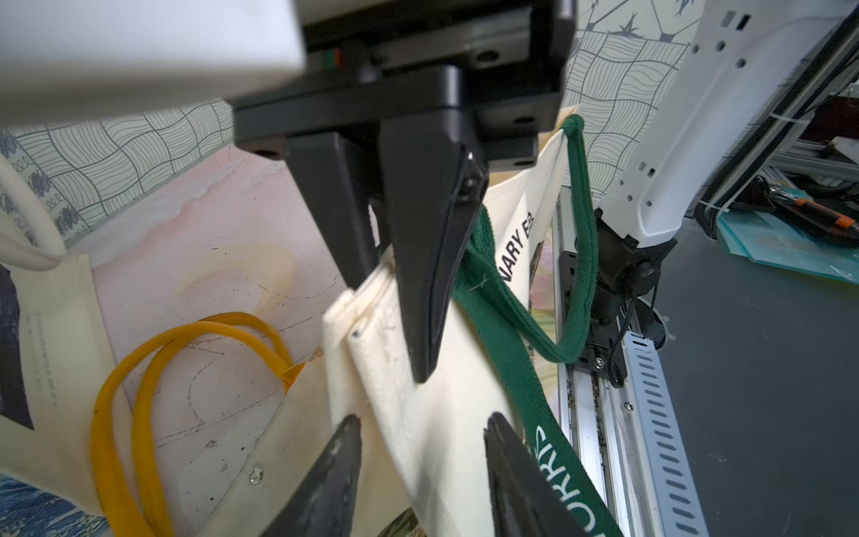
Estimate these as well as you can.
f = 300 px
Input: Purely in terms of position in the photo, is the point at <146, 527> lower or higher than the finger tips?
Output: Lower.
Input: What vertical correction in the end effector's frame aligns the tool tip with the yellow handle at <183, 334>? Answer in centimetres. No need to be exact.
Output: Down 13 centimetres.
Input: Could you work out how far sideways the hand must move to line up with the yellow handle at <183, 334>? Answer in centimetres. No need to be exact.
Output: Left 27 centimetres.
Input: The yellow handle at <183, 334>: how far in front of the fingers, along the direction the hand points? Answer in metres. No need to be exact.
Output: Around 0.20 metres.
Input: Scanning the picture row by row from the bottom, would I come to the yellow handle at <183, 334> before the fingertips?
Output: No.
